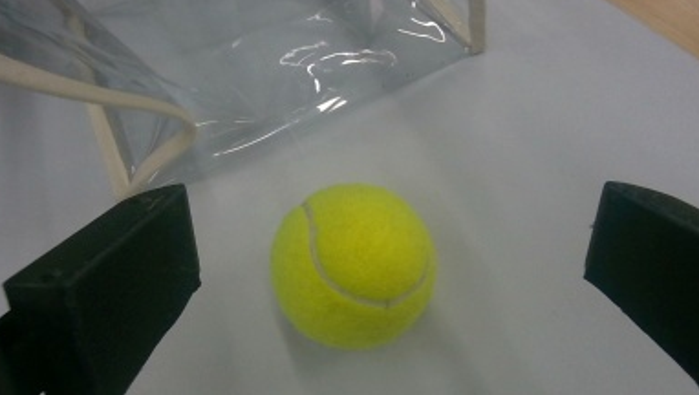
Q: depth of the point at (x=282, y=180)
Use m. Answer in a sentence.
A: The point at (x=282, y=180) appears at a camera distance of 0.229 meters.
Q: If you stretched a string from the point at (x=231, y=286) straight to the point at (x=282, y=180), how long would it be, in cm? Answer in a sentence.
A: Measured in 3D, the distance from the point at (x=231, y=286) to the point at (x=282, y=180) is 6.5 centimeters.
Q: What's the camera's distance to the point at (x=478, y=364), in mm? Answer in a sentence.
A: Along the camera's viewing axis, the point at (x=478, y=364) is 169 millimeters out.
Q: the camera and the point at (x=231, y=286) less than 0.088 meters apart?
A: no
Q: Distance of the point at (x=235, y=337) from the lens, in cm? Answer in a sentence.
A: In camera coordinates, the point at (x=235, y=337) has a depth of 18.7 centimeters.
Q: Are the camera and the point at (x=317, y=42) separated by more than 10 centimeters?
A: yes
